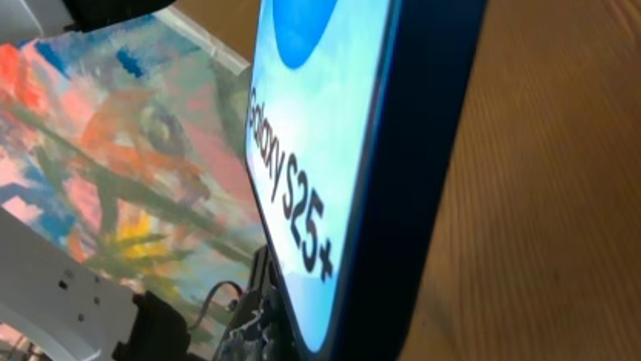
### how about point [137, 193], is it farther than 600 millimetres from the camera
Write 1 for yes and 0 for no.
1

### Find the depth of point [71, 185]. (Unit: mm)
1152 millimetres

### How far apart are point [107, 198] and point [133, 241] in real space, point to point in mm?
156 millimetres

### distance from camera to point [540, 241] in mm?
350 millimetres

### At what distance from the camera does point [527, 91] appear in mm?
436 millimetres

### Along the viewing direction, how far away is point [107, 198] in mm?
1171 millimetres

